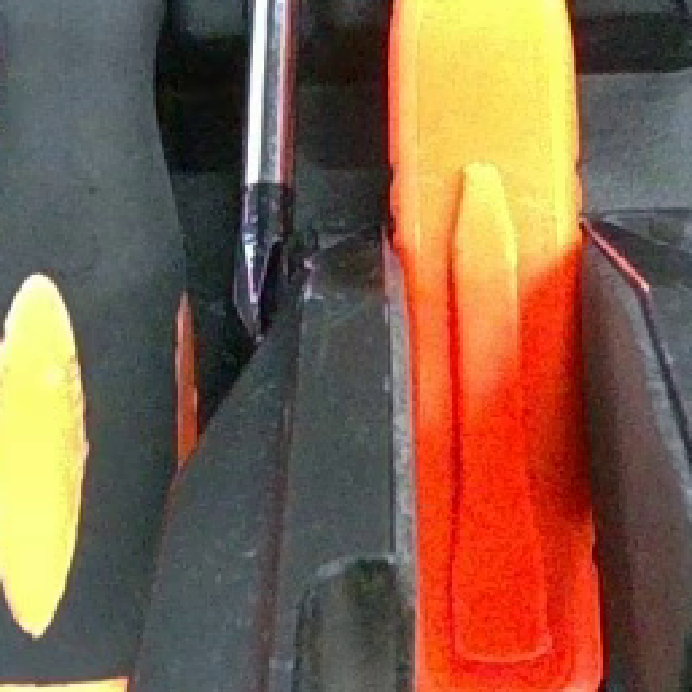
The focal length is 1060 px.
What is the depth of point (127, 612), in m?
0.091
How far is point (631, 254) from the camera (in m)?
0.087
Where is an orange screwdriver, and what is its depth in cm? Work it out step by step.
Pixel: (480, 65)
Endpoints: (392, 142), (578, 133)
Span in the image = sqrt((578 - 392)**2 + (142 - 133)**2) = 186 px
Actual span ~ 1.7 cm
Distance = focal length * actual span / span in the image = 1060 * 1.7 / 186 = 9.7 cm
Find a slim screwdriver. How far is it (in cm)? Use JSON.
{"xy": [71, 343], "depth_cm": 9.6}
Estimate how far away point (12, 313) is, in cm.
9.7
